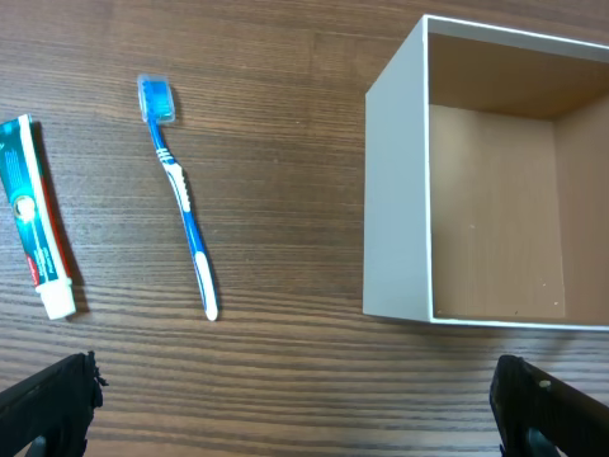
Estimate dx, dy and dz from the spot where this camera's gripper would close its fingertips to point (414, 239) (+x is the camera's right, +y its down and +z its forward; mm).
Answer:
(67, -28, 147)

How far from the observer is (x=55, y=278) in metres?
0.262

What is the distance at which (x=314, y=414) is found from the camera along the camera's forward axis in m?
0.298

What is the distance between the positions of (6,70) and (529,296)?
1.461ft

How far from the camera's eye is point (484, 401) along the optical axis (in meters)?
0.324

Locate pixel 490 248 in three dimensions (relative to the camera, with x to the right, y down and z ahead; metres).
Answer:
(0.155, 0.016, 0.347)

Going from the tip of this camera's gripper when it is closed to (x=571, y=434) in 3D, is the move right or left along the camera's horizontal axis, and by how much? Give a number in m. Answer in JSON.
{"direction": "right", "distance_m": 0.048}

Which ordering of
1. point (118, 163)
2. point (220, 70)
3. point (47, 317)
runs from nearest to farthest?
point (47, 317)
point (118, 163)
point (220, 70)

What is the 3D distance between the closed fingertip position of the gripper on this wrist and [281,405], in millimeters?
221

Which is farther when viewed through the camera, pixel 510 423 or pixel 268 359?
pixel 268 359

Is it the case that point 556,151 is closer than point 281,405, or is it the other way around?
point 281,405

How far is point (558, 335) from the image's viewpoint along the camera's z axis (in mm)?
346

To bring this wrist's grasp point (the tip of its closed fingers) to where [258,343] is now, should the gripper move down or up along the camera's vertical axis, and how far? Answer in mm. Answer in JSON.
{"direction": "down", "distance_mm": 49}

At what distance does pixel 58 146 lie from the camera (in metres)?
0.294

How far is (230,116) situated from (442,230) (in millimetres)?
194

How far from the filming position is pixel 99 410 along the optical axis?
27.2 cm

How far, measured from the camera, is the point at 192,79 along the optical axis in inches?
12.64

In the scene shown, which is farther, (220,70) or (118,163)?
(220,70)

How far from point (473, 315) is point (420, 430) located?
9.9 centimetres

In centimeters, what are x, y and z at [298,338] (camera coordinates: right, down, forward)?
(-0.4, 8.1, 30.4)

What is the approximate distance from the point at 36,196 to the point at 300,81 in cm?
21.3

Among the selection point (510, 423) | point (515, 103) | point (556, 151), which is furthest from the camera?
point (556, 151)

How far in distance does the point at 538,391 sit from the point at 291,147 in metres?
0.272

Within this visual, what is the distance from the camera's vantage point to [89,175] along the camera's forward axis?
29.4cm

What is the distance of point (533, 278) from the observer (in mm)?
350

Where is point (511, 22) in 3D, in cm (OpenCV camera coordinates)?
(19.7, -19.6, 39.3)

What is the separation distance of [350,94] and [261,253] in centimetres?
15.3
